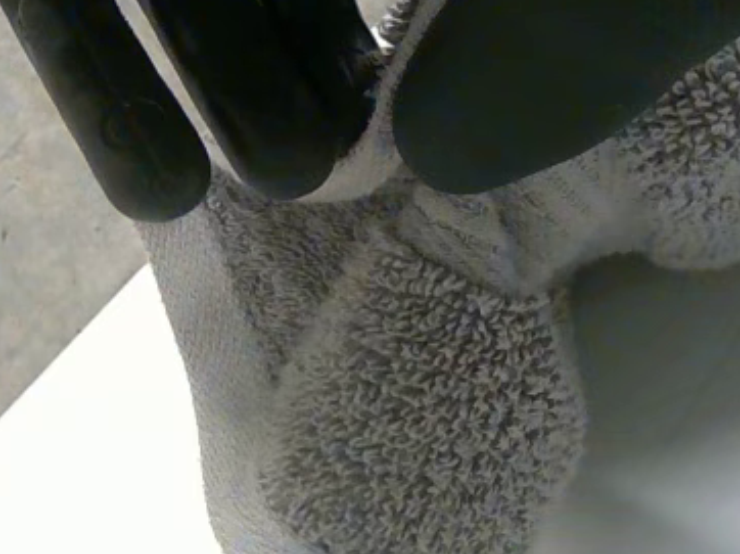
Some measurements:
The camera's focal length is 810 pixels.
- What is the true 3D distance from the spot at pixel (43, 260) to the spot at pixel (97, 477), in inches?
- 10.4 inches
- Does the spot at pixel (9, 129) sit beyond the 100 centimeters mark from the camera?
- nope
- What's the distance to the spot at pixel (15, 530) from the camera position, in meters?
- 0.479 meters
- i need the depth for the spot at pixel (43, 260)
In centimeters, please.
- 65.7 centimeters
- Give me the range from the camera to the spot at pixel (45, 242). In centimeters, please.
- 65.5 centimeters
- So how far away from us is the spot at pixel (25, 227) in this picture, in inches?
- 25.4 inches
